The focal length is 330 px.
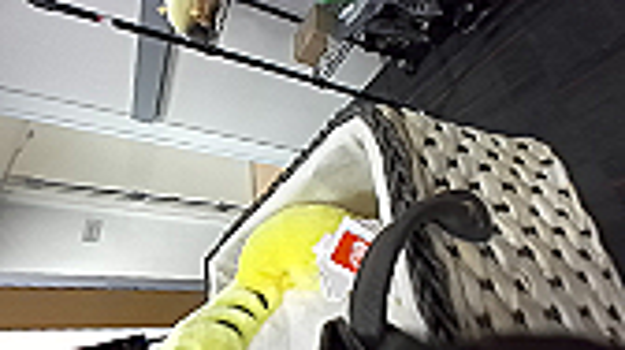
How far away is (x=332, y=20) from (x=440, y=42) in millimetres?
398

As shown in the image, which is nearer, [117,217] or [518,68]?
[518,68]

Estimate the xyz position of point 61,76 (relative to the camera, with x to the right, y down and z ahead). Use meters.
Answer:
(-1.192, -0.500, 1.590)

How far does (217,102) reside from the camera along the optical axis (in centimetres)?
184.0

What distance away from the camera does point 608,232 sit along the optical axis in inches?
33.47

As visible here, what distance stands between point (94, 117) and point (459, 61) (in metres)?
1.910

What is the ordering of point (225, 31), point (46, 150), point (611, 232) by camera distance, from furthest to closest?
point (46, 150) → point (225, 31) → point (611, 232)

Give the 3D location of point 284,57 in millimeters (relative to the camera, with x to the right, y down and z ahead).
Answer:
(-91, -580, 1570)

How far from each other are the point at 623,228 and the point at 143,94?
6.399ft

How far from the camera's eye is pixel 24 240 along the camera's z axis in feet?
8.450

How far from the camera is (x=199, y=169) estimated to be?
10.441ft

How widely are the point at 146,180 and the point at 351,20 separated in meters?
2.565

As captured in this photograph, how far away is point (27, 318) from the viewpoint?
50.87 inches

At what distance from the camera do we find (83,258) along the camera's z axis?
271.7cm

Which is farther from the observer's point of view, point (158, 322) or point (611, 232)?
point (158, 322)

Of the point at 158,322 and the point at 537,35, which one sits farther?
the point at 158,322

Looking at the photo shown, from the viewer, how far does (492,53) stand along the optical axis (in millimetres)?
1231

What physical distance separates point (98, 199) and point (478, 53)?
119.96 inches

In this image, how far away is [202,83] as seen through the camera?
171.6cm

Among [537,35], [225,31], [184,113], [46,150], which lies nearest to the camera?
[537,35]

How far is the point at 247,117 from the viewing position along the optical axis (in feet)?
6.459

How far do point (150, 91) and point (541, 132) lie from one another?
5.600 feet

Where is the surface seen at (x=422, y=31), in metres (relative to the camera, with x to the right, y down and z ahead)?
(0.418, -0.515, 1.141)
